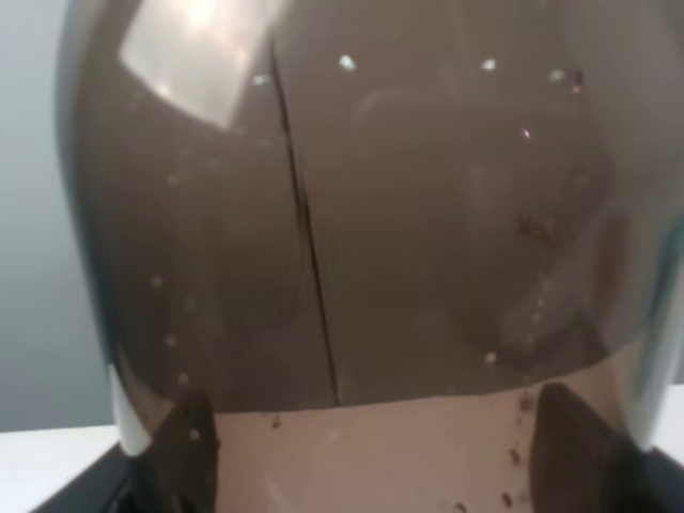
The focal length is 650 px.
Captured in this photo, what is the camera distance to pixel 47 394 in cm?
38.4

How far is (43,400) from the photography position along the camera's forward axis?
38.3cm

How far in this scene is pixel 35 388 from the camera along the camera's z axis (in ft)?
1.266
